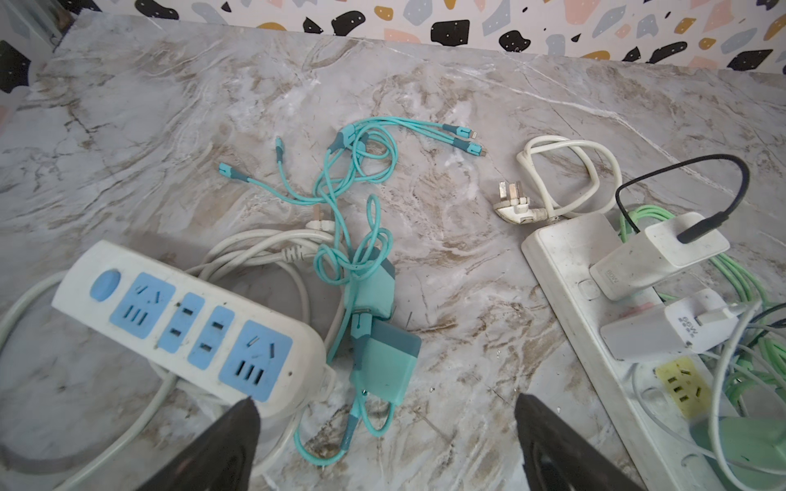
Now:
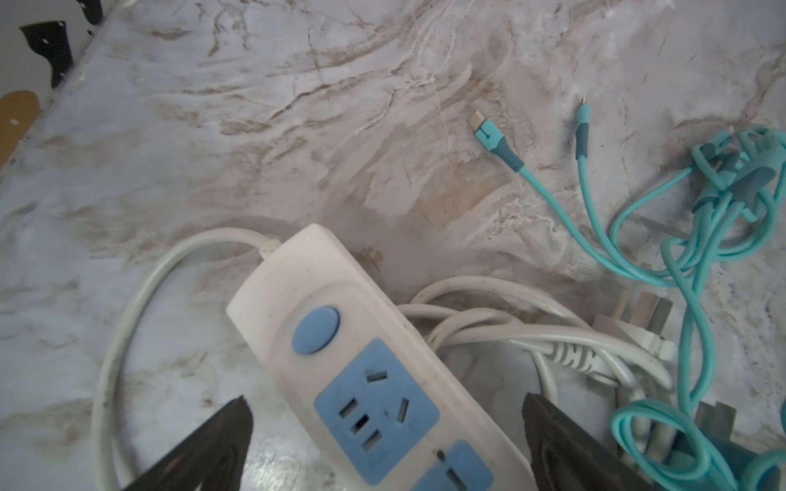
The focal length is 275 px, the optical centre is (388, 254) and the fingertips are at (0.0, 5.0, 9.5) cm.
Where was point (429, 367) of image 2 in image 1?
[169, 271]
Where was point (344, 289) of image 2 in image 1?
[120, 259]
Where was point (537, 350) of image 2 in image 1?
[275, 260]
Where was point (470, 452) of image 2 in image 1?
[192, 295]
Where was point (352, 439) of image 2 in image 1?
[132, 324]
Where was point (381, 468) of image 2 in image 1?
[148, 328]
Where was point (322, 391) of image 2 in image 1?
[113, 311]
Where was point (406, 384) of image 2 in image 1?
[158, 284]
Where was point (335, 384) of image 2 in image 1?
[120, 304]
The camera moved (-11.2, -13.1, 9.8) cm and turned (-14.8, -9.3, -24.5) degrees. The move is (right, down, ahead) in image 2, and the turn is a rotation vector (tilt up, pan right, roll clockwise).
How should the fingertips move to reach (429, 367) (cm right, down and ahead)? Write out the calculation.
In image 1: (169, 271)
Lens distortion: small
Without the rotation = (169, 271) rotated by (14.8, 9.3, 24.5) degrees = (249, 123)
Parallax in y = 123 - 367 = -244 px
Pixels from centre = 123 - 254 = -131 px
Depth = (focal length × move down - pixels from centre × move ahead) / parallax = (275 × (-13.1) - (-131) × 9.8) / (-244) = (-3602.5 - (-1283.8)) / (-244) = -2318.7 / (-244) = 9.5 cm
Right of the camera ≈ 1.4 cm
Down from the camera ≈ 3.6 cm
From the fingertips = (right, down, depth) - fingertips = (1.4, 3.6, 9.5) - (0.0, 5.0, 9.5) = (1.4, -1.4, 0.0) cm
Between the fingers? maybe
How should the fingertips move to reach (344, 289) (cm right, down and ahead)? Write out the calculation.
In image 1: (120, 259)
Lens distortion: small
Without the rotation = (120, 259) rotated by (14.8, 9.3, 24.5) degrees = (213, 94)
Parallax in y = 94 - 289 = -195 px
Pixels from centre = 94 - 254 = -160 px
Depth = (focal length × move down - pixels from centre × move ahead) / parallax = (275 × (-13.1) - (-160) × 9.8) / (-195) = (-3602.5 - (-1568)) / (-195) = -2034.5 / (-195) = 10.4 cm
Right of the camera = (x - centre x) × depth / focal length = (344 - 388) × 10.4 / 275 = -1.7 cm
Down from the camera = (y - centre y) × depth / focal length = (289 - 254) × 10.4 / 275 = 1.3 cm
From the fingertips = (right, down, depth) - fingertips = (-1.7, 1.3, 10.4) - (0.0, 5.0, 9.5) = (-1.7, -3.7, 0.9) cm
Between the fingers? no
